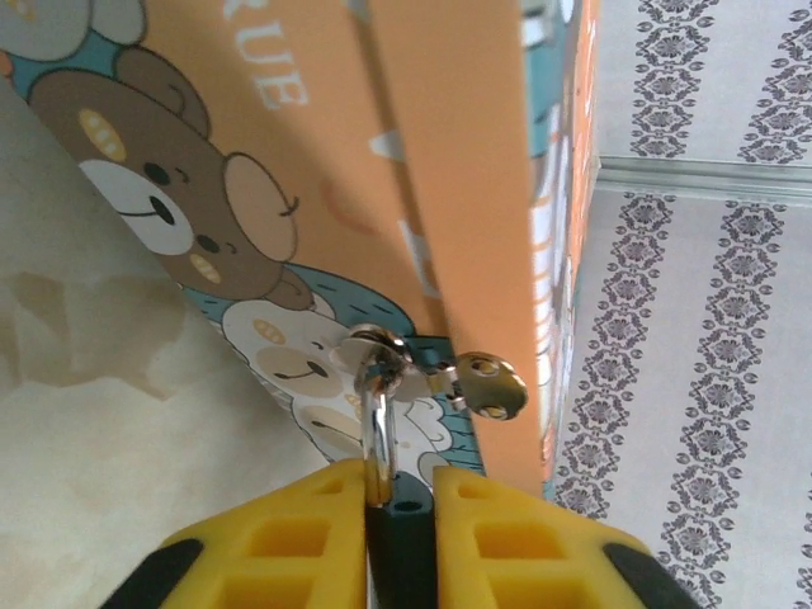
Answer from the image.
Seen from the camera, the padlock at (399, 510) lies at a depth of 0.075 metres.
